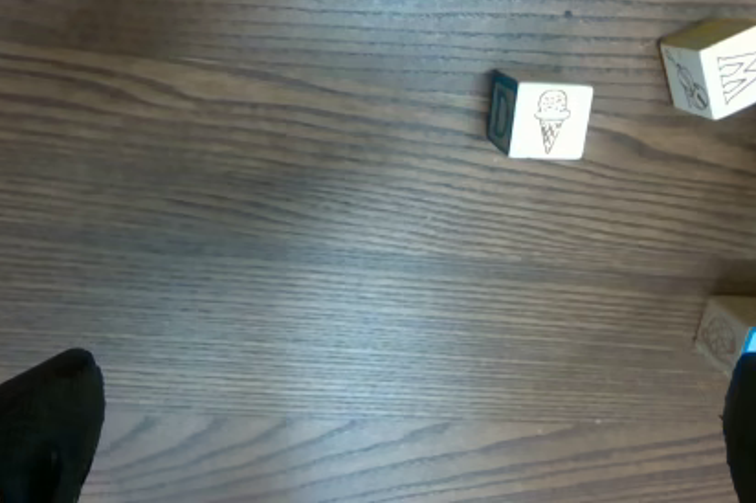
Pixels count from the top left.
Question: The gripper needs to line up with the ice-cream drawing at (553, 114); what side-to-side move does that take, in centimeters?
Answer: Something like 5.6 centimeters right.

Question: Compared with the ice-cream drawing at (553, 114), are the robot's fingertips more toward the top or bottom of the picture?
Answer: The robot's fingertips are closer to the bottom edge than the ice-cream drawing at (553, 114).

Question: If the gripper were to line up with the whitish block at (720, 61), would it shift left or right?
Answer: Confirmed: right.

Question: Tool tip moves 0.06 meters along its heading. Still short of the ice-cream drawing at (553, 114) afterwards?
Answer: yes

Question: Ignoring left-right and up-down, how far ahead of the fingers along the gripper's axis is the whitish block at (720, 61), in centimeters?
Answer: Around 15.5 centimeters forward.

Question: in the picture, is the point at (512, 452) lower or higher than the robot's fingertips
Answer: In the picture, the point at (512, 452) appears lower than the robot's fingertips.

